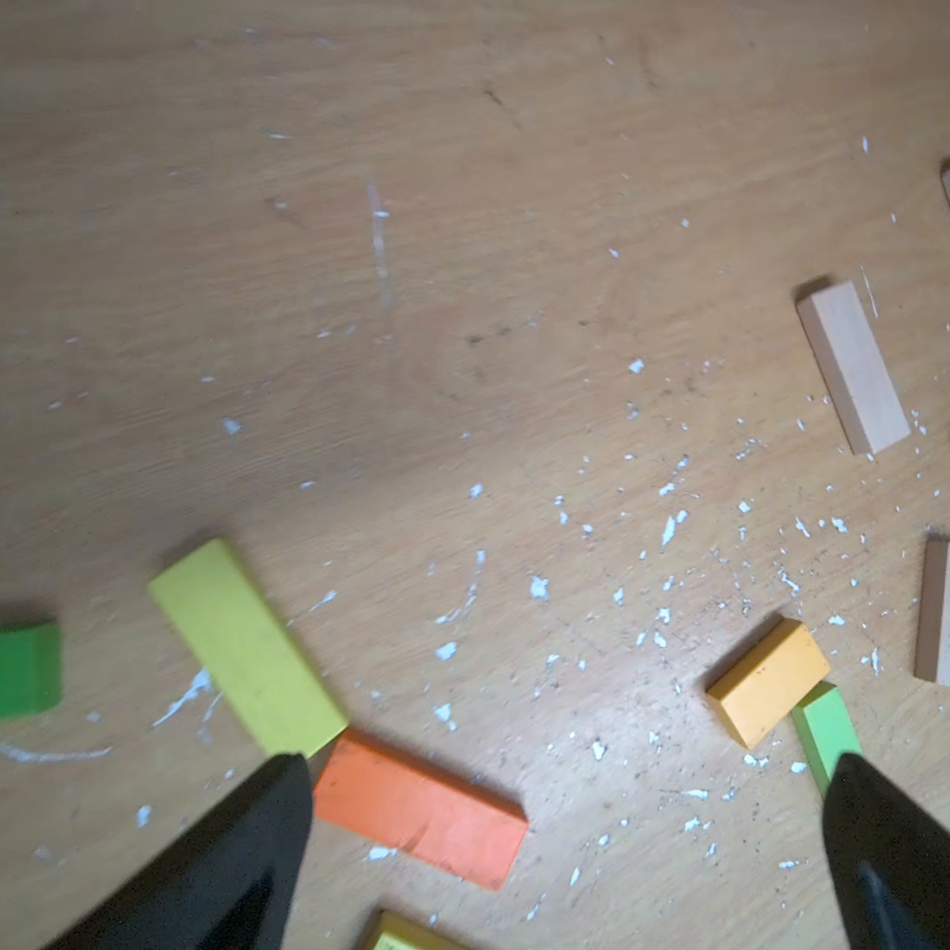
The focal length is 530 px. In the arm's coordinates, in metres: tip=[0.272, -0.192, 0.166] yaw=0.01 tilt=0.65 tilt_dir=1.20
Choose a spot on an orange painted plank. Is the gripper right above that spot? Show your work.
Orange painted plank: at (419, 810)
Spot straight below the gripper: (462, 643)
Error right in the image ≈ -0.018 m
Error up in the image ≈ -0.061 m
Image right, in the arm's axes = (cos(yaw), sin(yaw)) = (cos(0.01), sin(0.01)) = (1.000, 0.010)
Image up, in the arm's axes = (-sin(yaw), cos(yaw)) = (-0.010, 1.000)
Move = error right * image right + error up * image up = -0.018 * (1.000, 0.010) + (-0.061) * (-0.010, 1.000) = (-0.017, -0.061) m
New position = tip + move = (0.272, -0.192) + (-0.017, -0.061) = (0.255, -0.253) m
Length of the move = sqrt((-0.017)^2 + (-0.061)^2) = 0.063 m
Lined up (within 0.02 m)? 0.063 >= 0.02, so no
